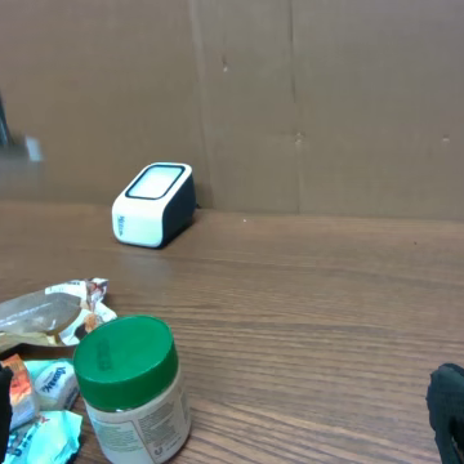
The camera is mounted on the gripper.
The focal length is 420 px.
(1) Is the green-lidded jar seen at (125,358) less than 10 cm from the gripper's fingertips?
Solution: No
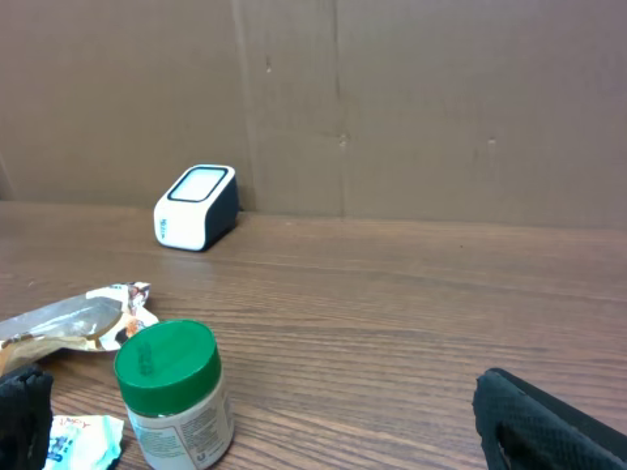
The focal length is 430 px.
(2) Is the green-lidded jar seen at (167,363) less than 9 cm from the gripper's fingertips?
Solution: No
